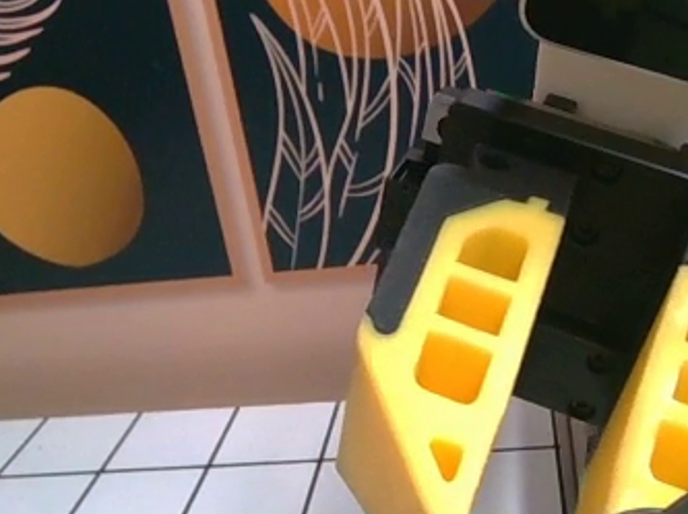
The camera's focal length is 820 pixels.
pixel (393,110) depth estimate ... 28.9in
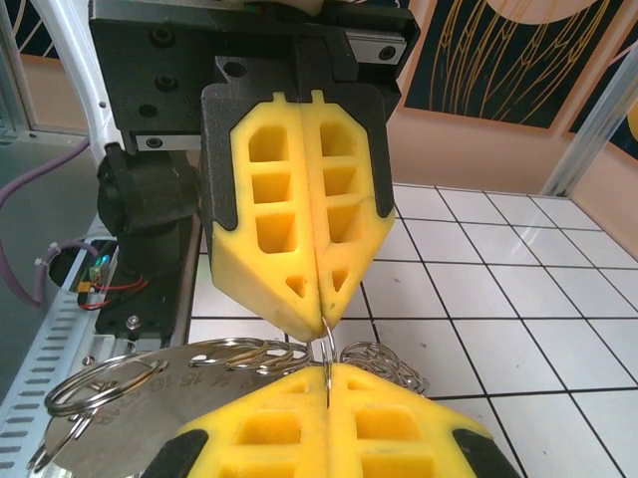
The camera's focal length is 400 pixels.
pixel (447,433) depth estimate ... 2.4in
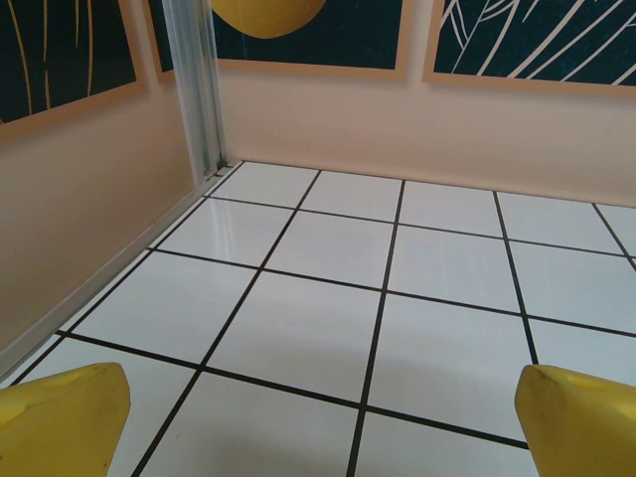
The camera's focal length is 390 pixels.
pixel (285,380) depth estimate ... 9.1in
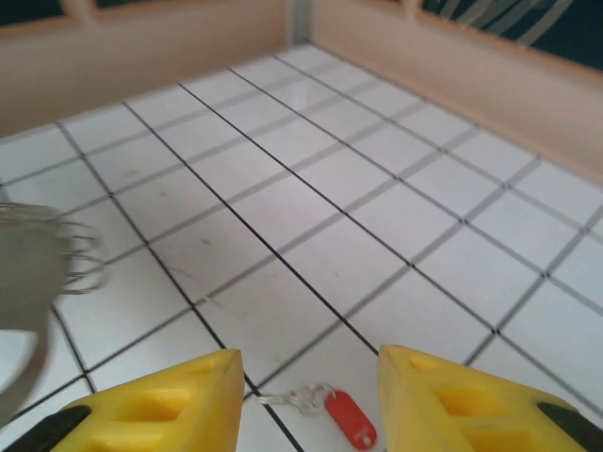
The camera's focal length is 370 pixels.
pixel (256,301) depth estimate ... 14.0in
